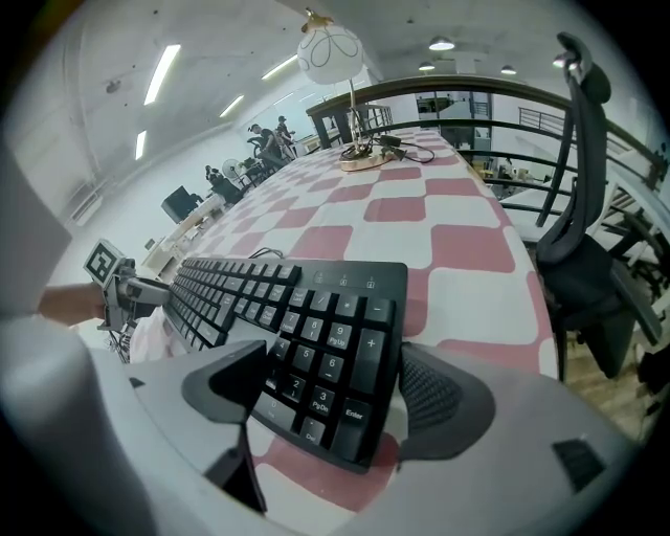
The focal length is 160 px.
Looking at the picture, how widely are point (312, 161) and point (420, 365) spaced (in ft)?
2.537

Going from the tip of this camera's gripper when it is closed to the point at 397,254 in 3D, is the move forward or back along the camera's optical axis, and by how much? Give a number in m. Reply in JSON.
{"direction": "forward", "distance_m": 0.046}

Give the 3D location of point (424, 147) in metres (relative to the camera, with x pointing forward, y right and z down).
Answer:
(0.361, 0.270, -0.351)

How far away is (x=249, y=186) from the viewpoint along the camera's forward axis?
3.469 m

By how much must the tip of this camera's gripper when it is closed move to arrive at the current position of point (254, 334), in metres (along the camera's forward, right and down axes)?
(0.010, -0.057, 0.003)

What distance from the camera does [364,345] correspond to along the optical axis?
9.0 cm

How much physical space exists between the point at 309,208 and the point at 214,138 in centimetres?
692.1

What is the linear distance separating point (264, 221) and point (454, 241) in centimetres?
34.7

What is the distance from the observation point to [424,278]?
0.125 m

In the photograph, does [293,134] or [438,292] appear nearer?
[438,292]

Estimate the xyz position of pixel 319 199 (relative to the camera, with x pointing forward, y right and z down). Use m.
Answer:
(0.304, -0.026, -0.135)

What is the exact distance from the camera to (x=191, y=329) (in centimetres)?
13.7

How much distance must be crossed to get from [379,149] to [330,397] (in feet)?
1.617

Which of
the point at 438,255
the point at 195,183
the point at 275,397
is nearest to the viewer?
the point at 275,397

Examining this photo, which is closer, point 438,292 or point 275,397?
point 275,397

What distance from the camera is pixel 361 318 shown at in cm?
10.0

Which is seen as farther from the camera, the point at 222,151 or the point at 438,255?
the point at 222,151

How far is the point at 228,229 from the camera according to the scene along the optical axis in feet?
1.312

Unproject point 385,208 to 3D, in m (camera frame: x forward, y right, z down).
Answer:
(0.211, 0.075, -0.082)

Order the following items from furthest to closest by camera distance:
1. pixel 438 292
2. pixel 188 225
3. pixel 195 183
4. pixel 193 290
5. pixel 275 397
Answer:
pixel 195 183 > pixel 188 225 > pixel 193 290 > pixel 438 292 > pixel 275 397

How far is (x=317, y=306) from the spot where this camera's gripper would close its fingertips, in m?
0.026

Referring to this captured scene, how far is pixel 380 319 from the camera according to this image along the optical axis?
9.4 cm

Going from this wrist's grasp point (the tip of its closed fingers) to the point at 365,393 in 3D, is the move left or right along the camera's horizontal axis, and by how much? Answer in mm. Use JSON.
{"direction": "right", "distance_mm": 26}

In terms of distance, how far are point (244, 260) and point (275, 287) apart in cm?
6.0

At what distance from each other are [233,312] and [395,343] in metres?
0.137

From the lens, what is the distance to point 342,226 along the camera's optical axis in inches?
8.46

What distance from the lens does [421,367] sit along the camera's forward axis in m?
0.069
